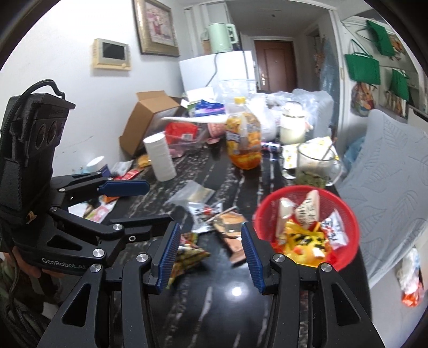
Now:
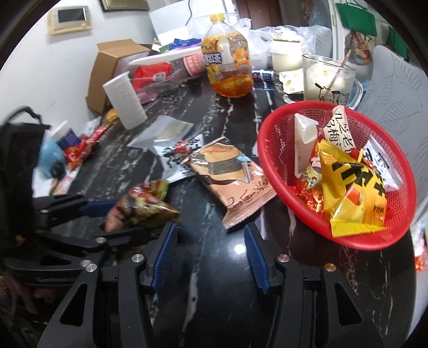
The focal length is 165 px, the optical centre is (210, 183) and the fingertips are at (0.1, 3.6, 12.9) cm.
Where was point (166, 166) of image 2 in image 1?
[196, 222]
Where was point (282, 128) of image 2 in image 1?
[273, 205]
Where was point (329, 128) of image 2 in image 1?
[299, 209]
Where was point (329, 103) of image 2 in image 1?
[309, 186]
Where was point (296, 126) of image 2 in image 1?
[280, 207]
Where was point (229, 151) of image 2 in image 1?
[238, 217]
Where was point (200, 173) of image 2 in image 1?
[219, 230]
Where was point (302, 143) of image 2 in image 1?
[282, 218]
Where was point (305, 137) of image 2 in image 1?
[284, 214]
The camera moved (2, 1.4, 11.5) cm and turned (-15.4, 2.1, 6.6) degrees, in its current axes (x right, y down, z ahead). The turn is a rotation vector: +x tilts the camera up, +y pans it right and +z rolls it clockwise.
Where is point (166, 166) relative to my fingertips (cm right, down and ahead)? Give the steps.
Match in image 1: (196, 222)
Lens distortion: small
With the camera's turn undone = (196, 222) rotated by (15.4, -2.1, -6.6) degrees = (192, 179)
Disparity in x = 192 - 166 = 26 px
Pixels from centre = 192 - 210 = -18 px
Depth = (focal length * move right - pixels from centre * move ahead) / disparity = (165 * 2 - (-18) * 11.5) / 26 = (330 - (-207)) / 26 = 537 / 26 = 20.7 cm
Right of the camera = (x - centre x) * depth / focal length = (166 - 210) * 20.7 / 165 = -5.5 cm
Down from the camera = (y - centre y) * depth / focal length = (166 - 183) * 20.7 / 165 = -2.1 cm
From the fingertips = (right, down, depth) - fingertips = (-5.5, -2.1, 20.7) - (0.1, 3.6, 12.9) = (-5.6, -5.7, 7.8) cm
Between the fingers? no
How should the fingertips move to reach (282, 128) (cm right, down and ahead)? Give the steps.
Match in image 1: (273, 205)
Lens distortion: too large to triangulate
Depth ~ 15.3 cm
Right of the camera ~ 7.4 cm
Down from the camera ~ -5.6 cm
From the fingertips = (right, down, depth) - fingertips = (7.4, -5.6, 15.3) - (0.1, 3.6, 12.9) = (7.3, -9.2, 2.4) cm
Between the fingers? no
